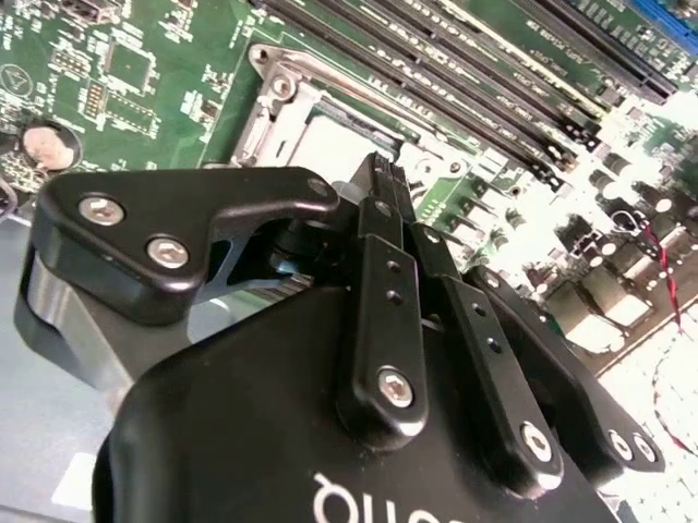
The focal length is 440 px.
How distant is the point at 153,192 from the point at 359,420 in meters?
0.058

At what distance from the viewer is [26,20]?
0.541ft

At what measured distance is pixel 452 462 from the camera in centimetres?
7.0

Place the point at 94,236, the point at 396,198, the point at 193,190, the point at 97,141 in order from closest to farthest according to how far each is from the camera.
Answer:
the point at 94,236, the point at 193,190, the point at 396,198, the point at 97,141

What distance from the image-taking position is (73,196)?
7.3 cm

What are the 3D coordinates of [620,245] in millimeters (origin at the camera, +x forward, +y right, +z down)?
(219, 140, -7)

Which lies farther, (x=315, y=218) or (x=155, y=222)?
(x=315, y=218)

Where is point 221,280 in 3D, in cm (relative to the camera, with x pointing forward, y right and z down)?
(10.5, -3.0, 0.5)

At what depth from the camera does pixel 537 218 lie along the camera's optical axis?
211mm

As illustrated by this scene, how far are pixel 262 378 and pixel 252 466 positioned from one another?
1.4cm

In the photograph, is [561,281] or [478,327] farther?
[561,281]

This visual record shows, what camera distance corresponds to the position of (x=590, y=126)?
0.180 meters

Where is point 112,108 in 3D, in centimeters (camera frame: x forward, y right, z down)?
(18.3, -10.0, -6.5)

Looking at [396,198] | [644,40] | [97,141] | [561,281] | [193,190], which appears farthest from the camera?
[561,281]

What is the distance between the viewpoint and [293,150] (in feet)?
0.609

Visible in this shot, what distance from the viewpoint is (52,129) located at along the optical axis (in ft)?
0.600

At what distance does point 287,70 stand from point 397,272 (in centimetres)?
11.1

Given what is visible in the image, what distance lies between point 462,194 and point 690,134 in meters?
0.101

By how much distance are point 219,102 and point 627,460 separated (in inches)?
7.09

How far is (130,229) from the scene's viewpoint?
2.89 inches

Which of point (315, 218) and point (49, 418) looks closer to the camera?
point (315, 218)

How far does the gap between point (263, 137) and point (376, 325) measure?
0.129 m

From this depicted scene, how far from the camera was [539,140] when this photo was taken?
7.29 inches
